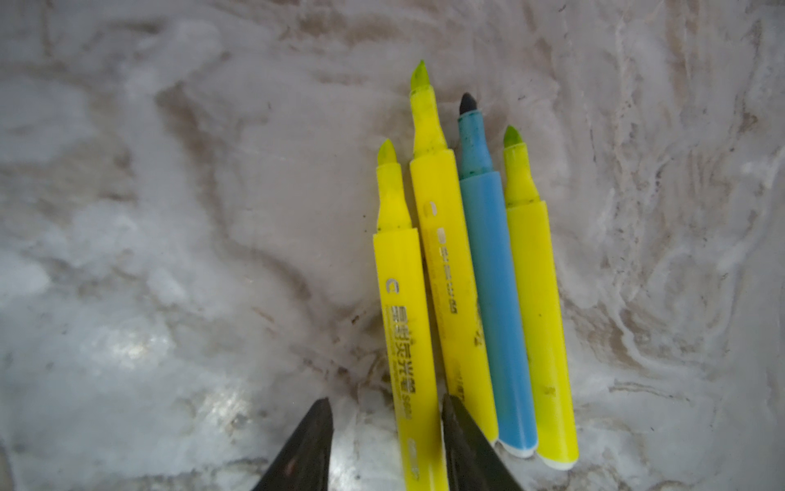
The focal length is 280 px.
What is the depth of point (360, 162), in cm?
9.4
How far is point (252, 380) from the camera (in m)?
0.091
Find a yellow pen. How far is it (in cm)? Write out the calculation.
Position in the image: (434, 171)
Opposite edges: (425, 256), (469, 249)
Size in pixels = sqrt((469 - 425)^2 + (256 - 249)^2) = 45 px
Actual size ≈ 1.4 cm
Depth = focal length * actual size / size in pixels = 280 * 1.4 / 45 = 8.7 cm
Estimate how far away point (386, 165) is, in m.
0.086
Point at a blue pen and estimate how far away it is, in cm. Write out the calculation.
Position in the image: (483, 208)
Opposite edges: (466, 93), (523, 457)
Size in pixels = sqrt((523 - 466)^2 + (457 - 93)^2) = 368 px
Actual size ≈ 12.2 cm
Depth = focal length * actual size / size in pixels = 280 * 12.2 / 368 = 9.3 cm
